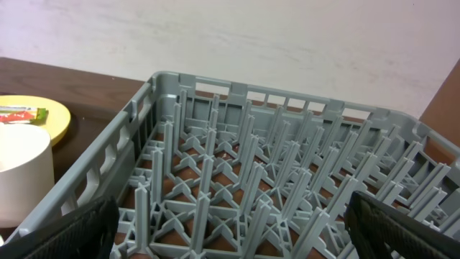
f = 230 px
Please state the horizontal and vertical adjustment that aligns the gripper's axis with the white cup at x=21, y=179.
18.5 centimeters left, 5.6 centimeters down
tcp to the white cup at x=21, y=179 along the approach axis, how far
9.6 centimeters
